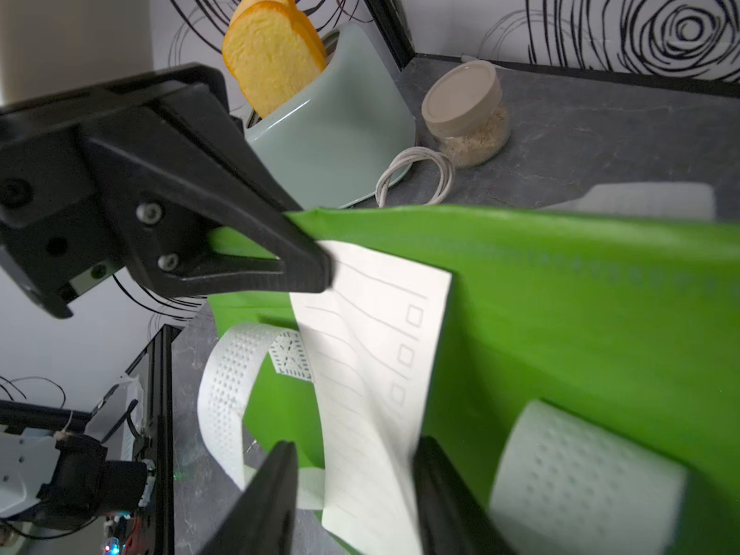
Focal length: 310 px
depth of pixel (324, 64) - 13 inches
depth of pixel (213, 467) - 16 inches
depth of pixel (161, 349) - 24 inches
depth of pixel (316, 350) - 5 inches
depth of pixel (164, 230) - 4 inches
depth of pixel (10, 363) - 22 inches
